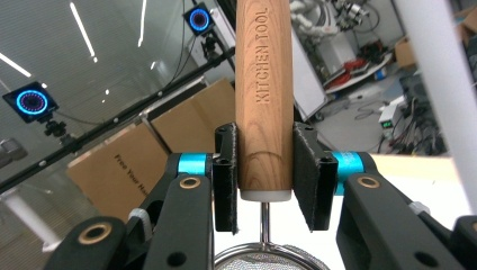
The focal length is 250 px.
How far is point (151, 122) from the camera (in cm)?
205.5
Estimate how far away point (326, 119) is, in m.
2.40
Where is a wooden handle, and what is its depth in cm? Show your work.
Pixel: (263, 74)
Edge pixels: (236, 100), (293, 100)
Span in pixels = 293 − 236 = 57 px
True span ≈ 2.7 cm
Distance from the camera = focal length × true span / span in pixels = 250 × 2.7 / 57 = 11.8 cm
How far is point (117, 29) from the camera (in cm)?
255.8
